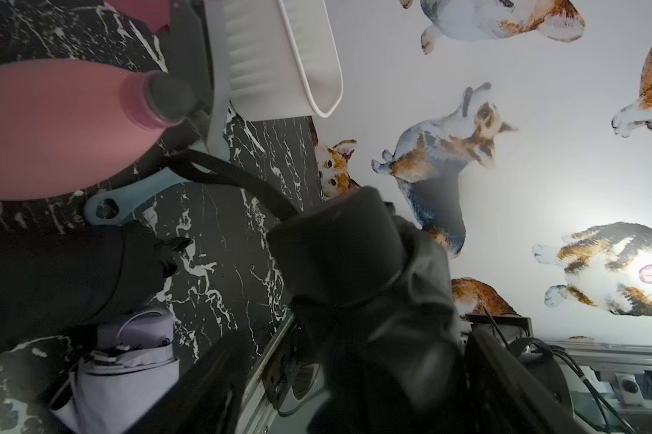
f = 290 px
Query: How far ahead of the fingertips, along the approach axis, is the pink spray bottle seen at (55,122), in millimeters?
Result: Estimated 87 mm.
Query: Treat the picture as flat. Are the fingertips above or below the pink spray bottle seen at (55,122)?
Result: The fingertips appear below the pink spray bottle seen at (55,122) in the picture.
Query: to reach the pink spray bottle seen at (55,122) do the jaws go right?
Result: No.
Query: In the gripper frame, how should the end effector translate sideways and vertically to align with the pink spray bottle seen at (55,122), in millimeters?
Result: Go 160 mm left and 46 mm up.
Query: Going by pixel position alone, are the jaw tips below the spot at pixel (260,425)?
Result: No.
